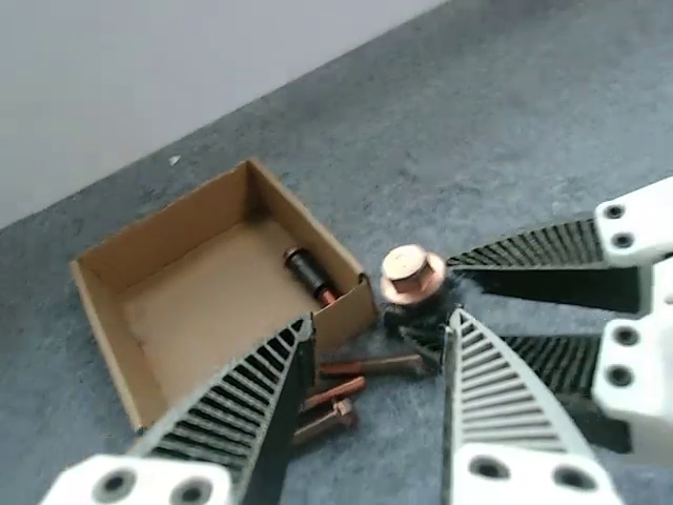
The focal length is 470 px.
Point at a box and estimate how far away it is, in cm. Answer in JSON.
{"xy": [190, 286], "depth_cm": 36.6}
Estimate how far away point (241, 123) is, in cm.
49.0
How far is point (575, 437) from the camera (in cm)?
8.2
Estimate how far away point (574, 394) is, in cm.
11.8
